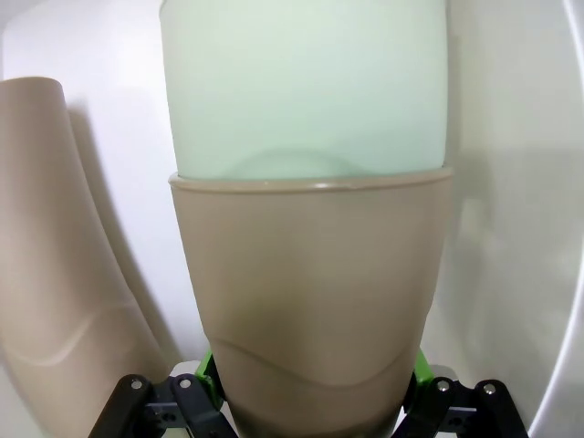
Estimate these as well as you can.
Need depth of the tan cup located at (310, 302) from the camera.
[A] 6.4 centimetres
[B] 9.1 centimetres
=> [A]
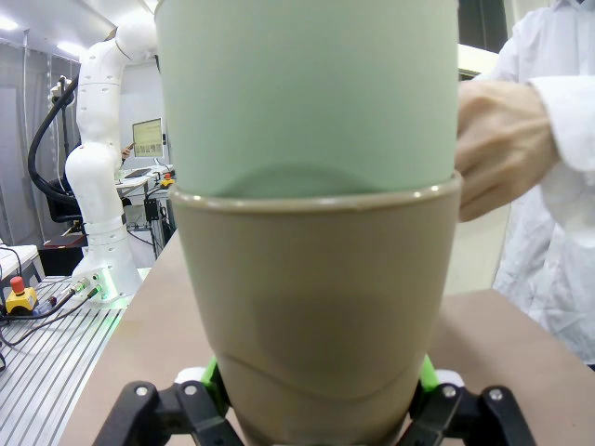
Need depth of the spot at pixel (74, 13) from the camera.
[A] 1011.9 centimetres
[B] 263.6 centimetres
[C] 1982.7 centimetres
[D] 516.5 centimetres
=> [B]
